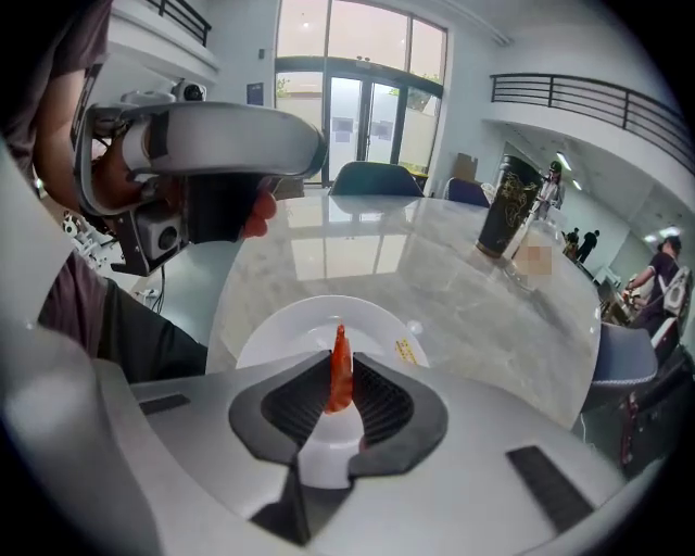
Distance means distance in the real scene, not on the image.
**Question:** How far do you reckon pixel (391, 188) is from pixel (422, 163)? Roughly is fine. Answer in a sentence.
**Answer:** The Euclidean distance from pixel (391, 188) to pixel (422, 163) measures 3957 millimetres.

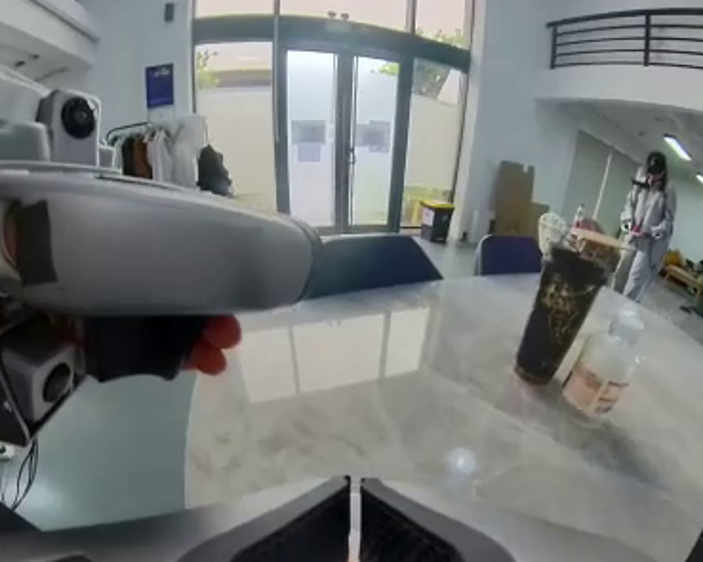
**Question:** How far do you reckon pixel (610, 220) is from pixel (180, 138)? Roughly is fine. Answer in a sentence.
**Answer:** The Euclidean distance from pixel (610, 220) to pixel (180, 138) measures 6958 millimetres.

